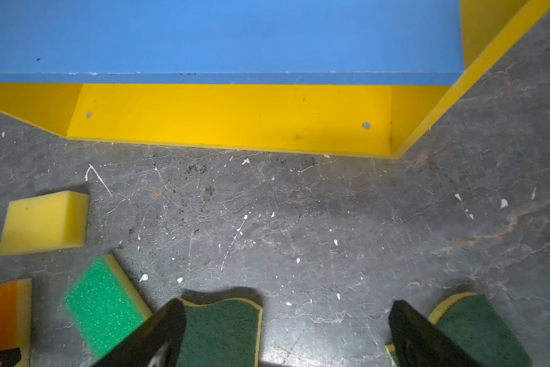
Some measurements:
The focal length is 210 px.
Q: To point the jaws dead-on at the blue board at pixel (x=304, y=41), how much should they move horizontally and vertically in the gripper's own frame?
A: 0.6 inches right / 4.2 inches up
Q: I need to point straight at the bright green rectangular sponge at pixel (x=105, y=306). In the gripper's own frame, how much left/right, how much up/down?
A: 8.7 inches left / 6.0 inches down
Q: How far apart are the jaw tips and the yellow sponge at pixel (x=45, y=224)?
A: 15.0 inches
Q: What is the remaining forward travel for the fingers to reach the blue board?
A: 4.8 inches
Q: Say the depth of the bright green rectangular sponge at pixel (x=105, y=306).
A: 10.2 inches
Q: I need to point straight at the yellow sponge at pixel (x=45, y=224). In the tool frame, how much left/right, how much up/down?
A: 12.9 inches left / 3.2 inches down
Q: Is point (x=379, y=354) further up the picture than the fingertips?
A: no
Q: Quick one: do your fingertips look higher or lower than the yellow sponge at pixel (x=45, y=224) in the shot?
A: lower
